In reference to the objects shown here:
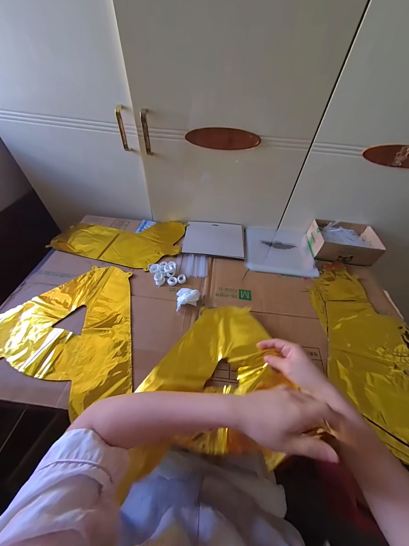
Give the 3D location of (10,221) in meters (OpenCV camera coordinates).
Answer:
(-0.781, -0.209, 0.799)

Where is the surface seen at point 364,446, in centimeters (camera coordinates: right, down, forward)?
(21.6, 23.5, 26.9)

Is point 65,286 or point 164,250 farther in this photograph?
point 164,250

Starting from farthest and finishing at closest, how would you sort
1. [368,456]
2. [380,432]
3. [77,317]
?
[77,317], [380,432], [368,456]

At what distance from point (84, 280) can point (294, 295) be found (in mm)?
567

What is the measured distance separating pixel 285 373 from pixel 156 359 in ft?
0.84

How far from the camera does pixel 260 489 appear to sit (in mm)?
425

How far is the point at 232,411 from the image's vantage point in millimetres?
256

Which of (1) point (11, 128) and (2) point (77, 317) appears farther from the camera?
(1) point (11, 128)

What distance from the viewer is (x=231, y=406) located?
10.17 inches

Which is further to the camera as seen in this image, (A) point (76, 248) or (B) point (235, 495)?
(A) point (76, 248)

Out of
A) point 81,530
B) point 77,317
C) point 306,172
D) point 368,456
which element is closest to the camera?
point 81,530

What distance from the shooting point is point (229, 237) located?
718mm

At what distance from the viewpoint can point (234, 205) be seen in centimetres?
72.0

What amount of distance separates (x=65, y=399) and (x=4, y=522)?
206mm

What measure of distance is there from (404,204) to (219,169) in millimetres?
616

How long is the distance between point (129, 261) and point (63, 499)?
0.48m

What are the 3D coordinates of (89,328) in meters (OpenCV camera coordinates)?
(-0.262, 0.127, 0.452)

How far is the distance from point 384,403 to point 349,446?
19.2cm

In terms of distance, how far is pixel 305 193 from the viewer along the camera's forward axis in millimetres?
634

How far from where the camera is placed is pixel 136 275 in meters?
0.56

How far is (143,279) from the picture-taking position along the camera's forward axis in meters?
0.55

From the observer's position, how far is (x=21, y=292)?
518 millimetres
